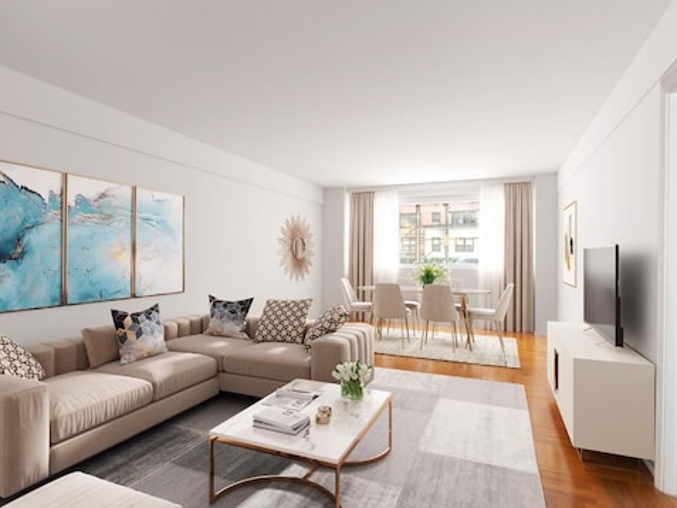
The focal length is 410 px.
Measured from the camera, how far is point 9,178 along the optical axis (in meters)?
2.82

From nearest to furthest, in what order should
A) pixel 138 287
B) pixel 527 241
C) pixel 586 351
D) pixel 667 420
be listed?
pixel 667 420 → pixel 586 351 → pixel 138 287 → pixel 527 241

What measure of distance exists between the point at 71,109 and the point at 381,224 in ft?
17.2

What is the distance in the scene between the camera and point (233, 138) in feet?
14.7

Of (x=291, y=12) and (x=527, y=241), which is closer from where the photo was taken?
(x=291, y=12)

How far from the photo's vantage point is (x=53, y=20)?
2.23 m

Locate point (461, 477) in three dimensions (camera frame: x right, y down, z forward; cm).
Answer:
(69, 126, 230)

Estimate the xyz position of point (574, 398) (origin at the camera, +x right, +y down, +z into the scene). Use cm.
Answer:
(140, 86, 244)

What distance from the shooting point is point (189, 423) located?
298 centimetres

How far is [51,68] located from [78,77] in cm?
17

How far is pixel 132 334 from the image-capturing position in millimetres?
3144

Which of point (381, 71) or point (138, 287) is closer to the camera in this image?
point (381, 71)

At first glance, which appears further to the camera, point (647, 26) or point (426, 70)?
point (426, 70)

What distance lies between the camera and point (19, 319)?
2.89 m

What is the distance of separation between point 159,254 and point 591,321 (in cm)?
383

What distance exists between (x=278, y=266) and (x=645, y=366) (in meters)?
4.79

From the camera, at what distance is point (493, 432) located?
114 inches

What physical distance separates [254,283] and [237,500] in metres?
3.76

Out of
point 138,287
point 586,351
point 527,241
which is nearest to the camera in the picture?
point 586,351

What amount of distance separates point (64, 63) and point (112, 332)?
197cm

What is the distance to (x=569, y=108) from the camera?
11.9 feet

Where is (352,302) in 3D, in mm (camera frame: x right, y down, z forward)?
(220, 784, 6493)

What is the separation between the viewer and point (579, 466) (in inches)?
95.9
